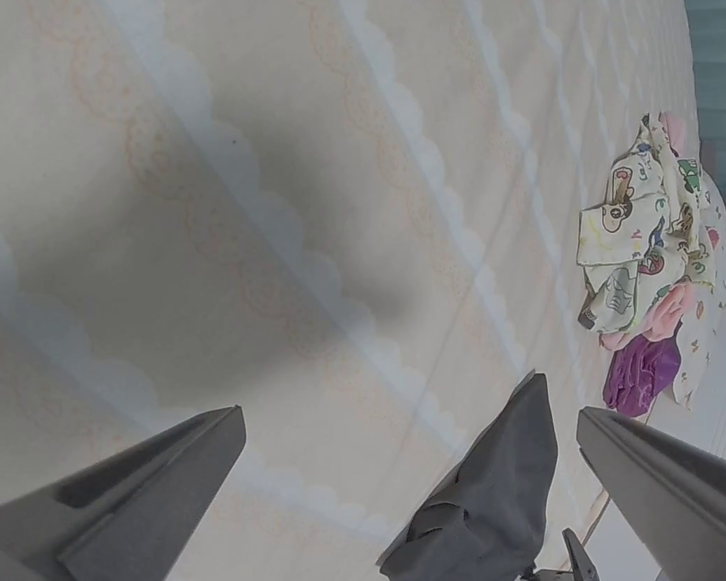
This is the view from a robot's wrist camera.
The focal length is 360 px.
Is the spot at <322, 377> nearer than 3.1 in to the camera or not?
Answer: No
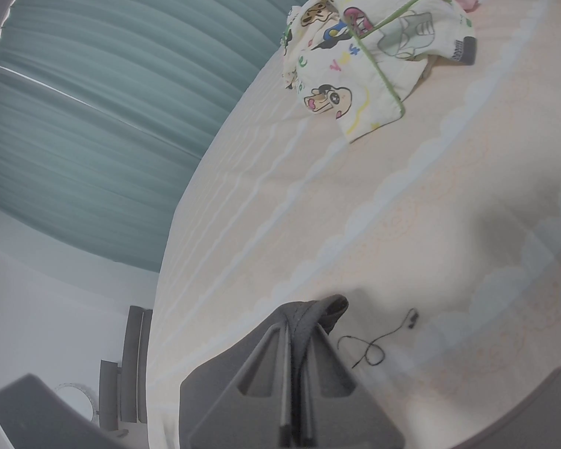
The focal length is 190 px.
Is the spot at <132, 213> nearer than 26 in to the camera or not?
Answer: No
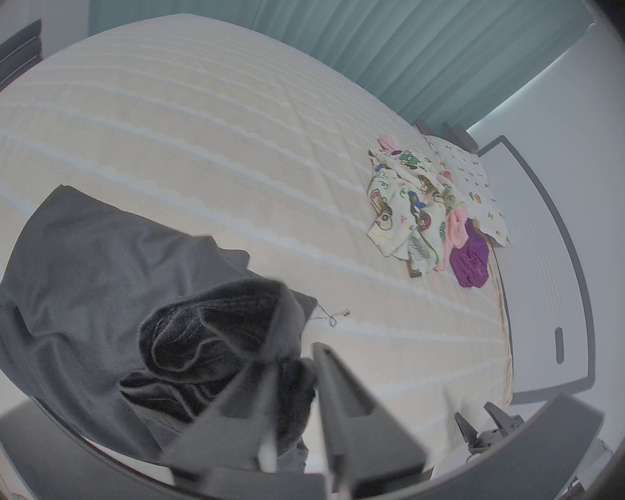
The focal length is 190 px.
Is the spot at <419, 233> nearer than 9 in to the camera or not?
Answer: No
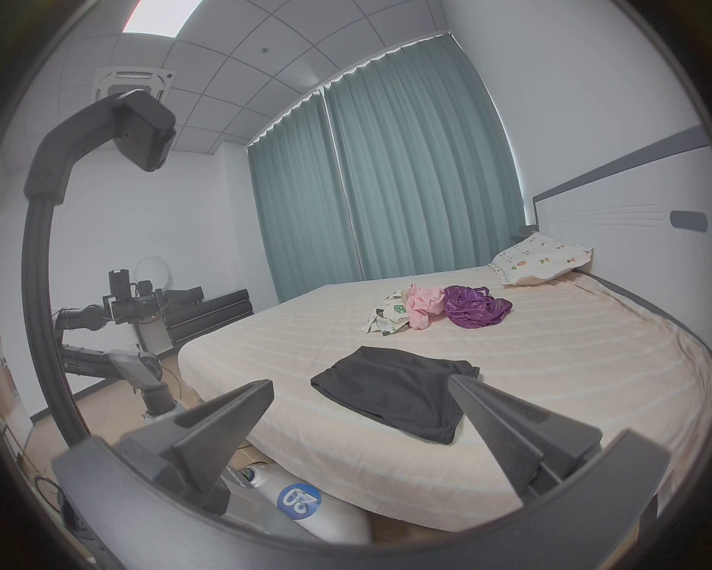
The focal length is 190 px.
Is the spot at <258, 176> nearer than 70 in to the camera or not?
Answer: No
